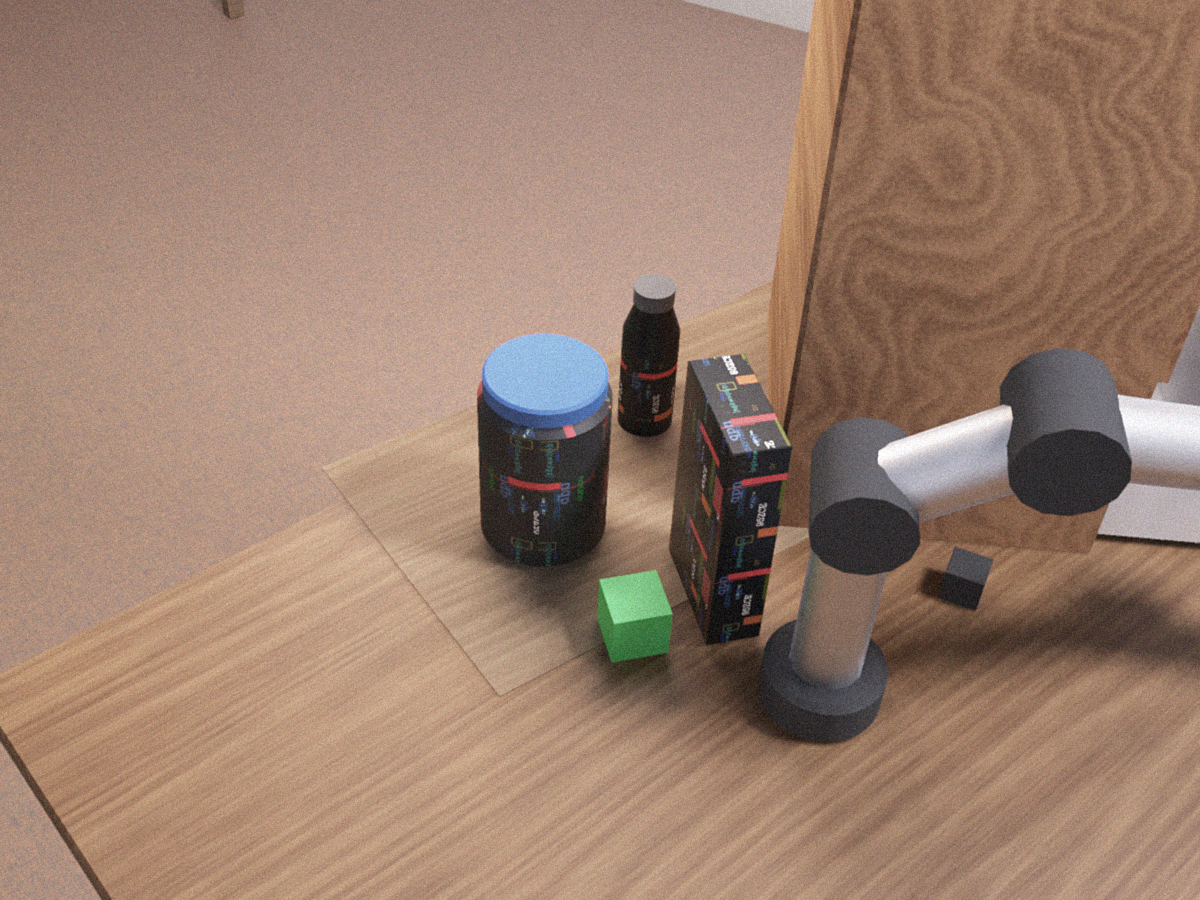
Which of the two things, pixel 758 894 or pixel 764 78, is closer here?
pixel 758 894

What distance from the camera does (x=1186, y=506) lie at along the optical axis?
96.1 centimetres

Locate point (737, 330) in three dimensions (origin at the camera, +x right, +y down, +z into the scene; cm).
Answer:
(11.5, -10.0, 115.8)

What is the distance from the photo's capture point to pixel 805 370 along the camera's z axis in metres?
0.89

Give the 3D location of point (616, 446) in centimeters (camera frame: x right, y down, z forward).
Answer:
(1.2, -0.3, 104.6)

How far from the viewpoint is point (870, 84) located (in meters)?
0.76

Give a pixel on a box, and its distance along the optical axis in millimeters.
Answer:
(727, 496), 815 millimeters

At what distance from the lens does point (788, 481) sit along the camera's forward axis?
3.153 feet

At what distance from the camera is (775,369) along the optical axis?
1039 mm

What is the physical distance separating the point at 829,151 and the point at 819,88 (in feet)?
0.36

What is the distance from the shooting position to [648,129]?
305.2 cm

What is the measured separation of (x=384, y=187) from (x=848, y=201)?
2.15 meters

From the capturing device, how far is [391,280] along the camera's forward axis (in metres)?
2.60

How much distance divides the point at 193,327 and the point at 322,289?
0.24m

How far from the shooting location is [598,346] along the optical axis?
2478 mm

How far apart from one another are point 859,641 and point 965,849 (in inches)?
5.24

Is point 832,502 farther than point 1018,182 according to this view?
No

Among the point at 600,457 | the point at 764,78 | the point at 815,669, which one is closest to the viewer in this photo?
the point at 815,669

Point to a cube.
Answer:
(965, 578)
